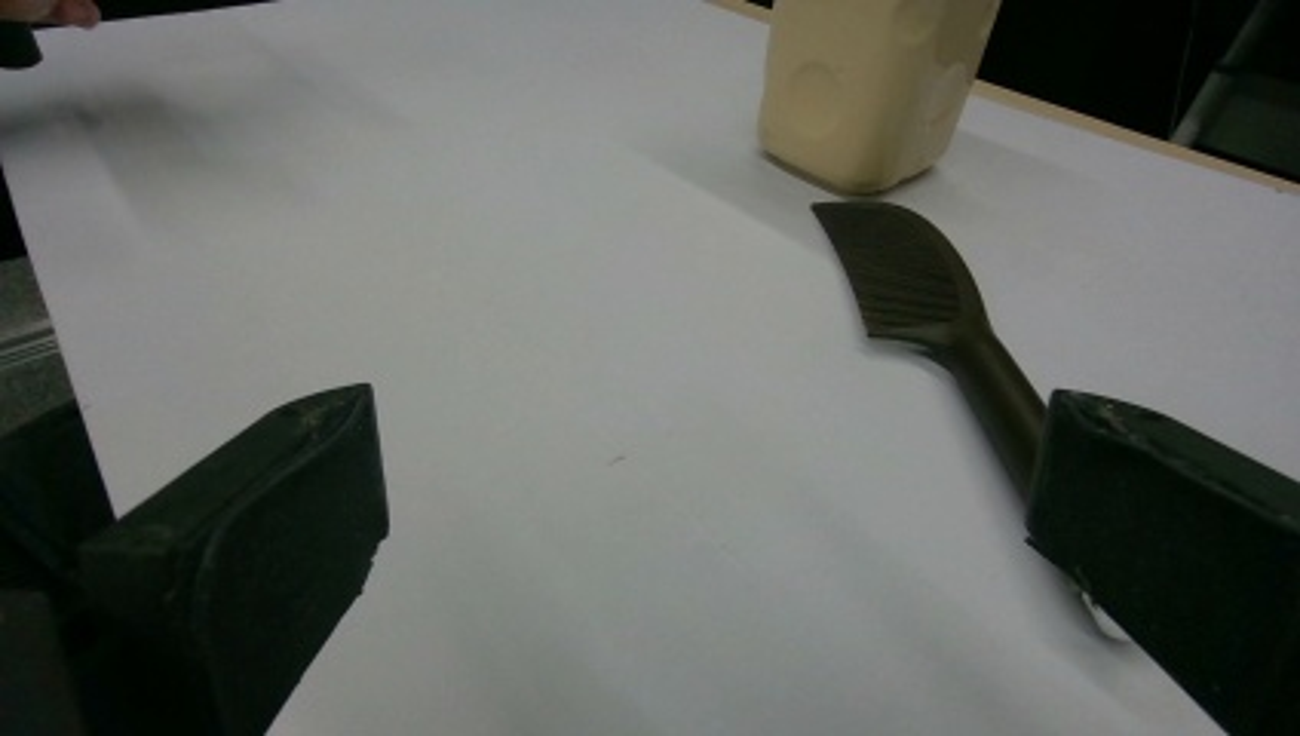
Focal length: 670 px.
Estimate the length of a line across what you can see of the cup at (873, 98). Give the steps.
True size ~ 9.5 cm
Edges: (761, 98), (964, 98)
Size in pixels = 964 - 761 = 203 px
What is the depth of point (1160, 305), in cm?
27.0
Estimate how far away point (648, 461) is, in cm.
20.1
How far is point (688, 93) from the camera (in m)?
0.42
